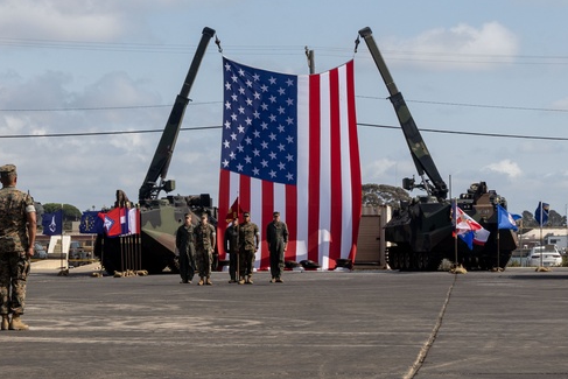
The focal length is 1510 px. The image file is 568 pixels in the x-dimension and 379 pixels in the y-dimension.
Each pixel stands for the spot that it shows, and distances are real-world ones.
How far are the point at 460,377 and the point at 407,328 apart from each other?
5159 millimetres

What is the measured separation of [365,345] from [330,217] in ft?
89.6

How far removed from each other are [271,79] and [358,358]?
96.2 feet

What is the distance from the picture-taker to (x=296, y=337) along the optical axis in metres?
13.3

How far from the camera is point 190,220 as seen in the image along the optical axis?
34.1 meters

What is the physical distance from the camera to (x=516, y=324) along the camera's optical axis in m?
15.1

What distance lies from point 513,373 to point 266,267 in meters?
34.3

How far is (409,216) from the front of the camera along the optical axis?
47412mm

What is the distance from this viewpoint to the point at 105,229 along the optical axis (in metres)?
41.0

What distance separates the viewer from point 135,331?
555 inches

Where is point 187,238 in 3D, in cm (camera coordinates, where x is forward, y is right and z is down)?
(3327, -213, 108)

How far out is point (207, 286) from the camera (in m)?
30.0

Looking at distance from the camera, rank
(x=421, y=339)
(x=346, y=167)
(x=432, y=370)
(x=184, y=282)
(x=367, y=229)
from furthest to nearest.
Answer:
(x=367, y=229)
(x=346, y=167)
(x=184, y=282)
(x=421, y=339)
(x=432, y=370)

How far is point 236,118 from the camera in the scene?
39.9 m

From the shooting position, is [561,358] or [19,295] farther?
[19,295]

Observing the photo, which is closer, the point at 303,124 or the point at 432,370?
the point at 432,370

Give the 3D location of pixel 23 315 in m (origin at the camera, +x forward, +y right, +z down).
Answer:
(17.37, -3.01, 1.46)

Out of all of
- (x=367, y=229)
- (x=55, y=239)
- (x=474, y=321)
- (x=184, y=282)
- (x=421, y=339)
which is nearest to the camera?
(x=421, y=339)

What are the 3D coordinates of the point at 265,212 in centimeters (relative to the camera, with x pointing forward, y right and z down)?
(3860, -48, 60)

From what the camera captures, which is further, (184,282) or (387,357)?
(184,282)

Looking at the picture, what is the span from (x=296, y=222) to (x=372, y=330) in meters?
24.9

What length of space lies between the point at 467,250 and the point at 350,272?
165 inches

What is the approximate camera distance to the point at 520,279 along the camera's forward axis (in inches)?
1322
